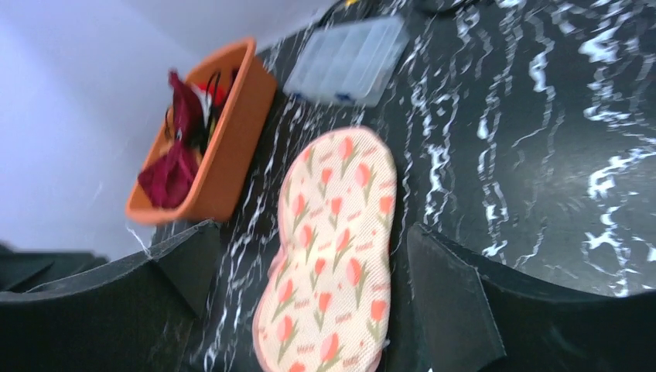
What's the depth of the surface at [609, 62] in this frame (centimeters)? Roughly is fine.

Roughly 32 cm.

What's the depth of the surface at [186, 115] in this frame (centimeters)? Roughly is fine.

Roughly 58 cm.

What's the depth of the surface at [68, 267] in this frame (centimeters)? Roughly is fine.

Roughly 33 cm.

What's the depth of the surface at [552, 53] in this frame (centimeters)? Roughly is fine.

Roughly 36 cm.

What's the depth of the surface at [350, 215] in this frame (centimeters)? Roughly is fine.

Roughly 41 cm.

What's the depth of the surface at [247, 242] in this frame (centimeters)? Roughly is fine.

Roughly 56 cm.

